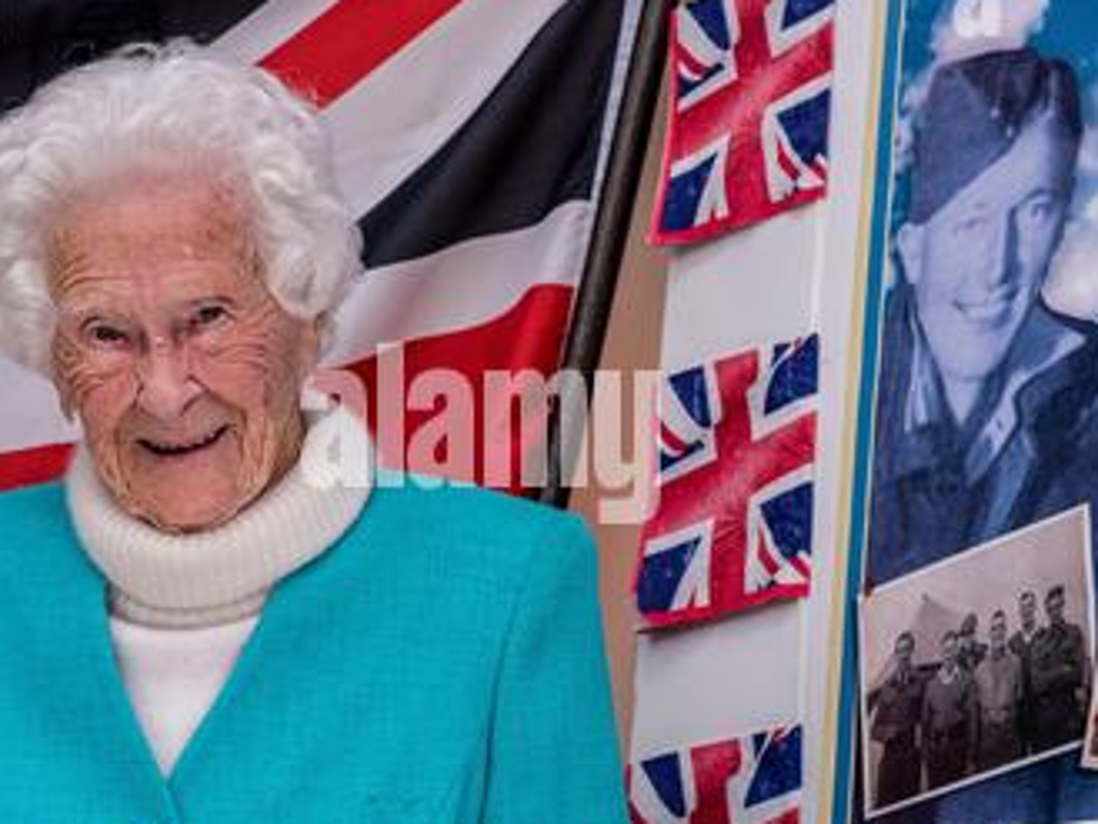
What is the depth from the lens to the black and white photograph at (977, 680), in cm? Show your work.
Edges: (1086, 505), (865, 813)
Real span parallel to the image plane ≈ 41.4 cm
Span in pixels = √((1086 − 865)² + (813 − 505)²) = 379 px
Focal length ≈ 3350 px
Depth = focal length × real span ÷ span in pixels = 3350 × 41.4 ÷ 379 = 365.9 cm
